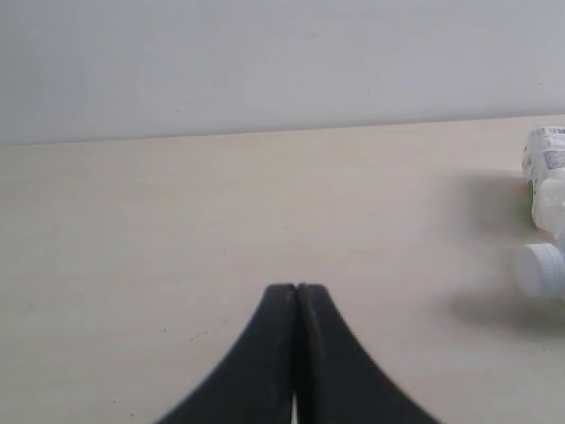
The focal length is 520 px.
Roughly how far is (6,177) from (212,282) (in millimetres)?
310

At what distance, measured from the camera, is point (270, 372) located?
0.267 feet

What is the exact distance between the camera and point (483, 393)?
1.127 feet

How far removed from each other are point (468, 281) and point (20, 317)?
355 millimetres

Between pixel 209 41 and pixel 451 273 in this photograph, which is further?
pixel 209 41

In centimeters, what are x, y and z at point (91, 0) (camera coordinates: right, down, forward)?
(-21.5, -23.9, 58.8)

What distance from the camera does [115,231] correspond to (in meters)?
0.51

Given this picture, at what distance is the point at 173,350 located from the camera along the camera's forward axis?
38.0cm

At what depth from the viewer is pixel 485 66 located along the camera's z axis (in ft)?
2.29

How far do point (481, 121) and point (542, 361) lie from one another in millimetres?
433

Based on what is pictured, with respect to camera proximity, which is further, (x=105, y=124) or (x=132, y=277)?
(x=105, y=124)

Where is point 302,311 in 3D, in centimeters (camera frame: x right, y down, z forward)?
(0.4, 1.9, 10.1)

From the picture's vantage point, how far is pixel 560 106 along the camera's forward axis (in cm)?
74.9

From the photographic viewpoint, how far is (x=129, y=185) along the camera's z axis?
579 millimetres

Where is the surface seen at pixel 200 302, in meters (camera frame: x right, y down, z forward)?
(-0.065, 0.071, 0.420)

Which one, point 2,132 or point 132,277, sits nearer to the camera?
point 132,277

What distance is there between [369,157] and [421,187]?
87 mm

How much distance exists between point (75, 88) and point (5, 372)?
15.08 inches

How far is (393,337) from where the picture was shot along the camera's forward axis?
38.4 centimetres

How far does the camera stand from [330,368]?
0.08 metres

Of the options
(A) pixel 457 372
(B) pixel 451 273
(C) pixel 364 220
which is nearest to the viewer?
(A) pixel 457 372

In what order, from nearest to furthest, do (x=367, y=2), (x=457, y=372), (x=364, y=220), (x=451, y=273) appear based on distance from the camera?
(x=457, y=372), (x=451, y=273), (x=364, y=220), (x=367, y=2)

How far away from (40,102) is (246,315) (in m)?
0.42
